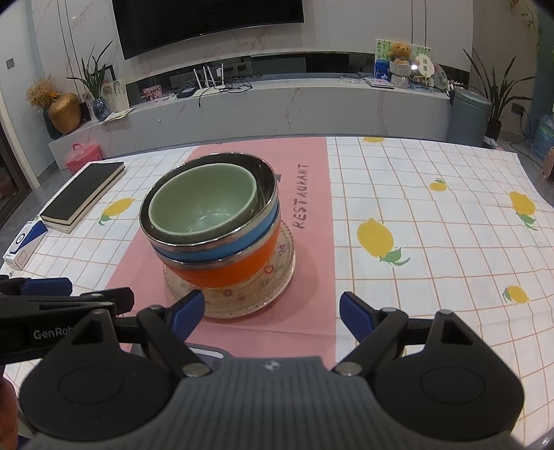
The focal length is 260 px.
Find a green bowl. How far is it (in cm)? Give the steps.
Pixel: (203, 204)
Edges: (153, 225), (255, 180)
Apparent size = sqrt((255 - 153)^2 + (225 - 180)^2) = 111 px
Real size: about 9.4 cm
Distance = focal length * real size / apparent size = 260 * 9.4 / 111 = 22.0 cm
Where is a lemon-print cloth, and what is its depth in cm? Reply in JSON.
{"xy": [437, 225], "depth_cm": 30.8}
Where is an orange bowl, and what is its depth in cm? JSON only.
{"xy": [228, 275], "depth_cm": 21.2}
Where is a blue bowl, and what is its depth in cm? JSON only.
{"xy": [225, 250], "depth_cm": 19.2}
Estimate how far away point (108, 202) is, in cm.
43.6
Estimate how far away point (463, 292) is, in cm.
23.3
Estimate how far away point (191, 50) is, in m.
1.287
